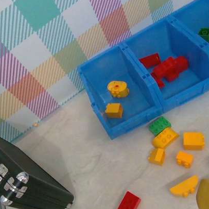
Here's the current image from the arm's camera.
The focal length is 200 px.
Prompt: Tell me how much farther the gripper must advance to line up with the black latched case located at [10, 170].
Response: 221 mm

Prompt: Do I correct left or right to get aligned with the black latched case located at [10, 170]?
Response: left

